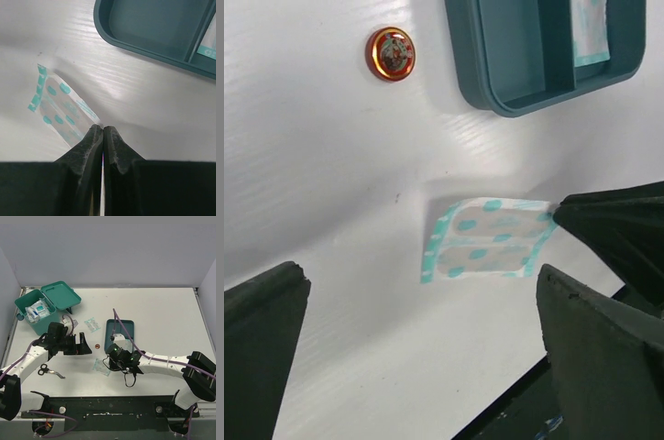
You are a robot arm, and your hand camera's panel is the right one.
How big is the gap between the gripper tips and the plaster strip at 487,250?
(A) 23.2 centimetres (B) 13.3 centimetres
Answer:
(B)
